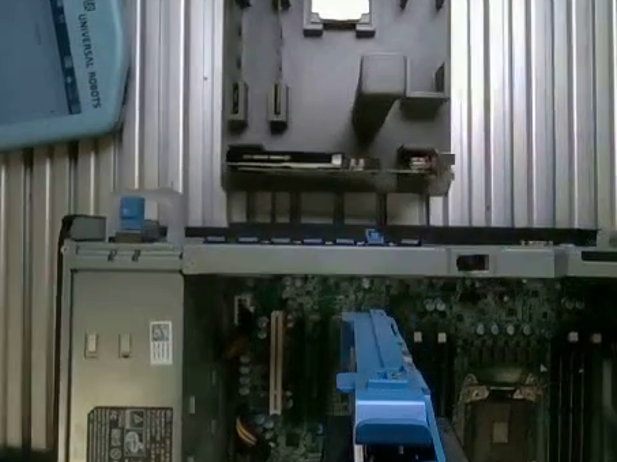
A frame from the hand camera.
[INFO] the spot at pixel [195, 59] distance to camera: 19.2 in
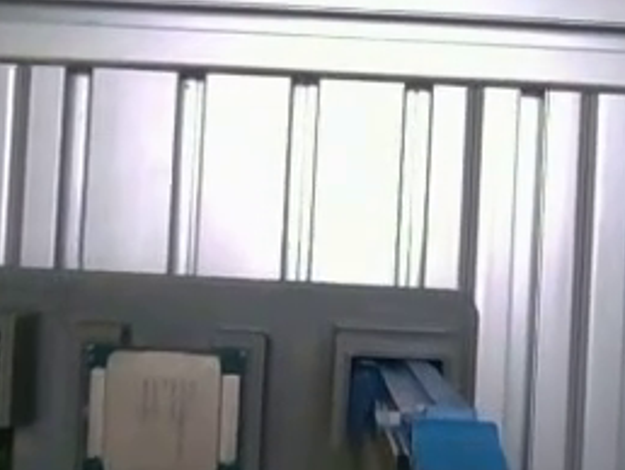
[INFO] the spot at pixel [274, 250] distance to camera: 12.9 in
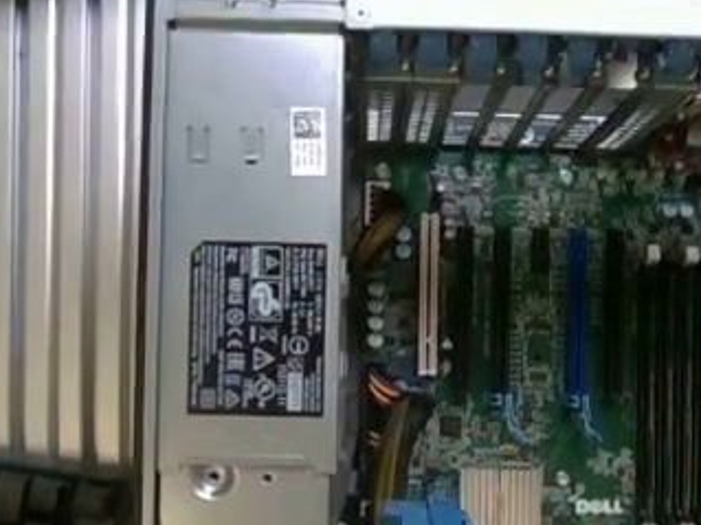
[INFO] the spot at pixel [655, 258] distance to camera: 17.9 in
